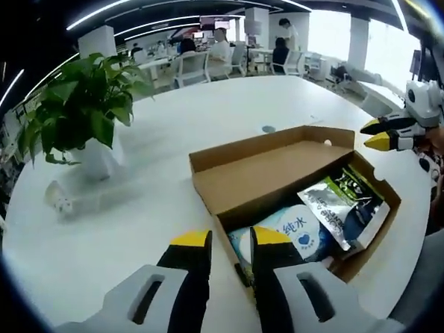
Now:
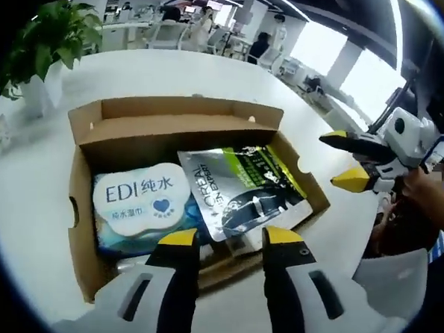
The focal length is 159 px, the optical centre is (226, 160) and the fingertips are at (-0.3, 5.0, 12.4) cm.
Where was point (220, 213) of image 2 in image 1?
[342, 230]
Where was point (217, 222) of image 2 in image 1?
[342, 237]
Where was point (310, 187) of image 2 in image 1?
[385, 191]
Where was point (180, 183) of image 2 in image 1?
[311, 218]
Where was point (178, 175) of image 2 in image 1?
[307, 212]
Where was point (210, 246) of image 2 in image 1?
[331, 256]
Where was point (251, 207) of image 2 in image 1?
[357, 220]
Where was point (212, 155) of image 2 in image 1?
[320, 188]
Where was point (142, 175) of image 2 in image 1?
[280, 222]
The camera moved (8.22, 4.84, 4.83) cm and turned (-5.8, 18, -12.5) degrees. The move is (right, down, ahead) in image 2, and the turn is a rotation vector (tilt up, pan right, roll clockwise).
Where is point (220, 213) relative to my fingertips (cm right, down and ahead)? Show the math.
Match in image 1: (342, 230)
Lens distortion: too large to triangulate
Estimated depth ≈ 15.2 cm
Right of the camera = (x - centre x) × depth / focal length = (220 - 226) × 15.2 / 159 = -0.6 cm
Down from the camera = (y - centre y) × depth / focal length = (213 - 160) × 15.2 / 159 = 5.1 cm
Offset = (right, down, depth) - fingertips = (-0.6, 5.1, 15.2) - (-0.3, 5.0, 12.4) = (-0.3, 0.1, 2.8) cm
Is that point where the fingertips would close? no
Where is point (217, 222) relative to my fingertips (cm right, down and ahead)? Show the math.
Match in image 1: (342, 237)
Lens distortion: too large to triangulate
Estimated depth ≈ 14.4 cm
Right of the camera ≈ -0.9 cm
Down from the camera ≈ 5.9 cm
Offset = (right, down, depth) - fingertips = (-0.9, 5.9, 14.4) - (-0.3, 5.0, 12.4) = (-0.6, 0.9, 2.0) cm
Is that point where the fingertips would close? no
